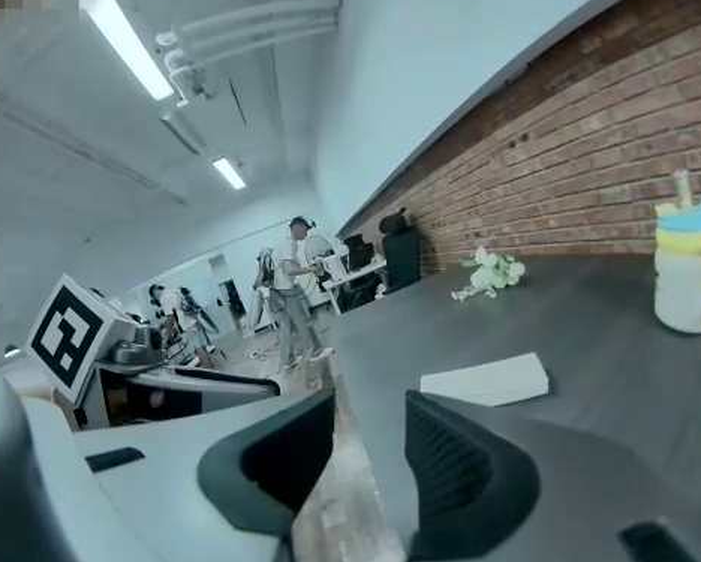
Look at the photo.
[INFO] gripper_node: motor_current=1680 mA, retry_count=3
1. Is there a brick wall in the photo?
Yes, there is a brick wall on the right side.
2. From the camera's point of view, how much farther is point 167,171 than point 502,399? (in cm) Reply in plain English.
The additional distance from the camera to point 167,171, beyond point 502,399, is 273 centimeters.
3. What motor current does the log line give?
The log line gives a motor current of 1680 mA.
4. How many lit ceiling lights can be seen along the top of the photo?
There are two lit ceiling lights.
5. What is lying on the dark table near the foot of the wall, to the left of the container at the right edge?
It is a small bunch of white flowers with green leaves.
6. distance camera the point at 487,378
(in cm) Reply in plain English.
The camera is separated from the point at 487,378 by 25 centimeters.
